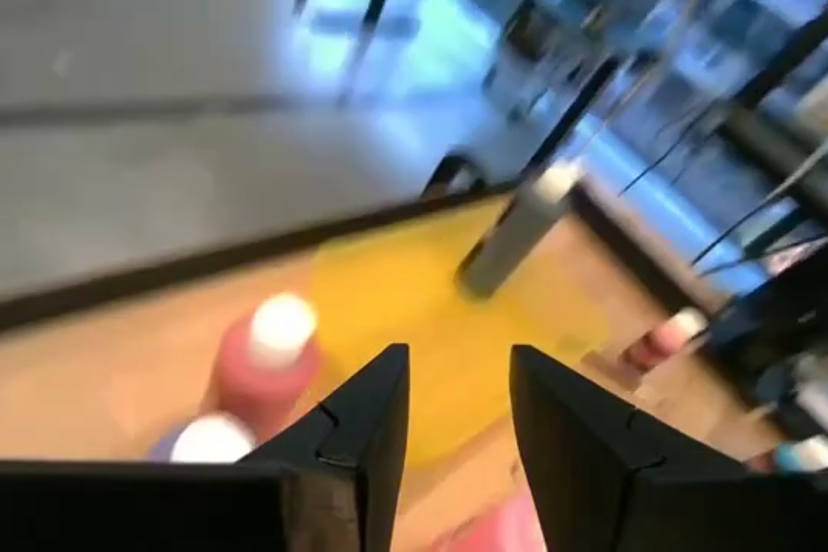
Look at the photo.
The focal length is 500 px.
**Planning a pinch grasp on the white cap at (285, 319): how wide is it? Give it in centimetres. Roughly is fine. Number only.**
3

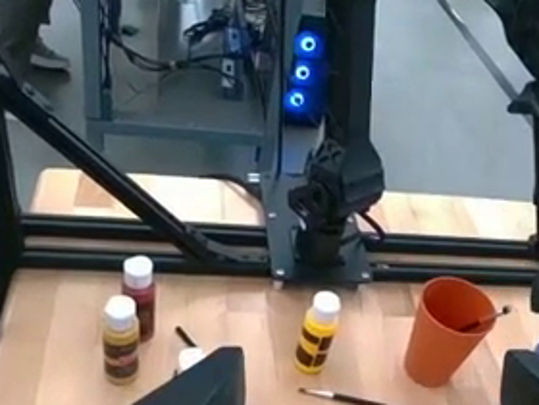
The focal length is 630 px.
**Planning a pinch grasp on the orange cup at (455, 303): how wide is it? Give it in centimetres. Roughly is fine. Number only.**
7

